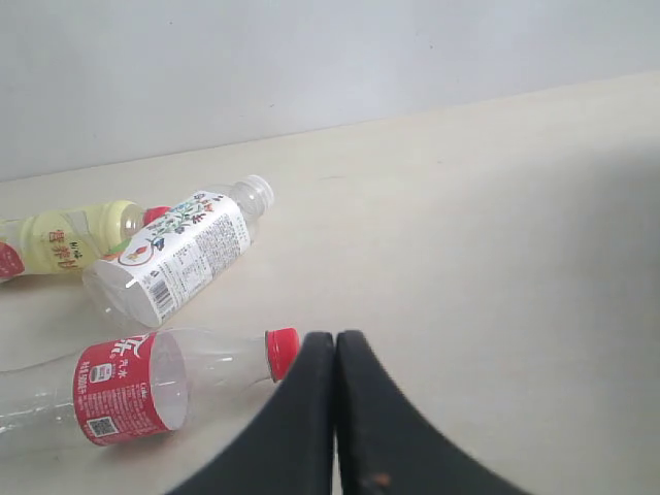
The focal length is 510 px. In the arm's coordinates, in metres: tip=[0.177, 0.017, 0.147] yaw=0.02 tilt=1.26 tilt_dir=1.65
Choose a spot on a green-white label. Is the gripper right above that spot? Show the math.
Green-white label: at (176, 259)
Spot straight below the gripper: below the picture
Error right in the picture ≈ -0.138 m
Error up in the picture ≈ 0.212 m
Picture right, in the arm's axes = (cos(yaw), sin(yaw)) = (cos(0.02), sin(0.02)) = (1.000, 0.020)
Picture up, in the arm's axes = (-sin(yaw), cos(yaw)) = (-0.020, 1.000)
Move = error right · picture right + error up · picture up = -0.138 · (1.000, 0.020) + 0.212 · (-0.020, 1.000) = (-0.142, 0.209) m
Target = tip + move = (0.177, 0.017) + (-0.142, 0.209) = (0.035, 0.226) m
Distance to move = √((-0.142)² + 0.209²) = 0.253 m
Lined up (within 0.02 m)? 0.253 ≥ 0.02, so no
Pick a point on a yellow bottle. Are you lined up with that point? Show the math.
Yellow bottle: at (62, 237)
Spot straight below the gripper: below the picture
Error right in the picture ≈ -0.257 m
Error up in the picture ≈ 0.270 m
Picture right, in the arm's axes = (cos(yaw), sin(yaw)) = (cos(0.02), sin(0.02)) = (1.000, 0.020)
Picture up, in the arm's axes = (-sin(yaw), cos(yaw)) = (-0.020, 1.000)
Move = error right · picture right + error up · picture up = -0.257 · (1.000, 0.020) + 0.270 · (-0.020, 1.000) = (-0.262, 0.265) m
Target = tip + move = (0.177, 0.017) + (-0.262, 0.265) = (-0.085, 0.282) m
Distance to move = √((-0.262)² + 0.265²) = 0.373 m
Lined up (within 0.02 m)? 0.373 ≥ 0.02, so no
